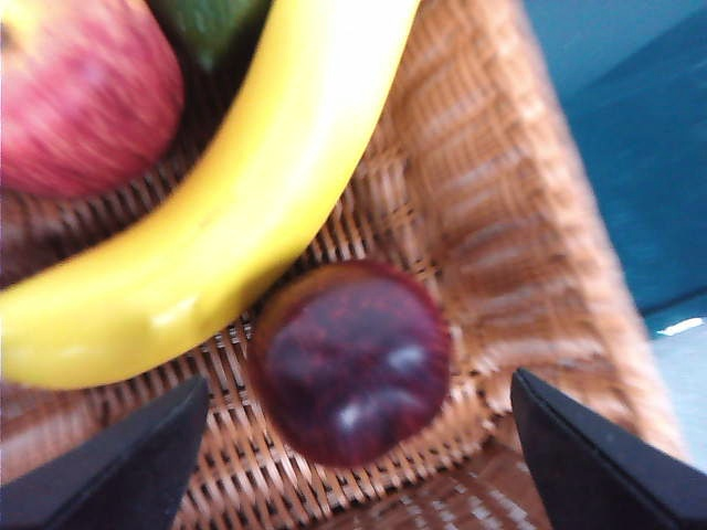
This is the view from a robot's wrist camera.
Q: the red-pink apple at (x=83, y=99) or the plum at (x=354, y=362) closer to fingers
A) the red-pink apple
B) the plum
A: B) the plum
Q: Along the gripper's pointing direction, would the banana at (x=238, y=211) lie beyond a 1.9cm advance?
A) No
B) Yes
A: B) Yes
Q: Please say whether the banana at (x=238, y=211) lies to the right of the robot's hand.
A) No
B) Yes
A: A) No
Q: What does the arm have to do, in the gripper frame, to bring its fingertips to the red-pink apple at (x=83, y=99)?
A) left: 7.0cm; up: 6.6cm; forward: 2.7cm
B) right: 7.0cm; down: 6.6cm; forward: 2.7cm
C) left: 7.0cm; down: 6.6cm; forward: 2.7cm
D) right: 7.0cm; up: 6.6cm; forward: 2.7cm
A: A) left: 7.0cm; up: 6.6cm; forward: 2.7cm
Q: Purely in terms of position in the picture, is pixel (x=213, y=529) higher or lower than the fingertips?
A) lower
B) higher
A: A) lower
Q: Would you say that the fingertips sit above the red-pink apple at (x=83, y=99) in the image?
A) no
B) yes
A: A) no
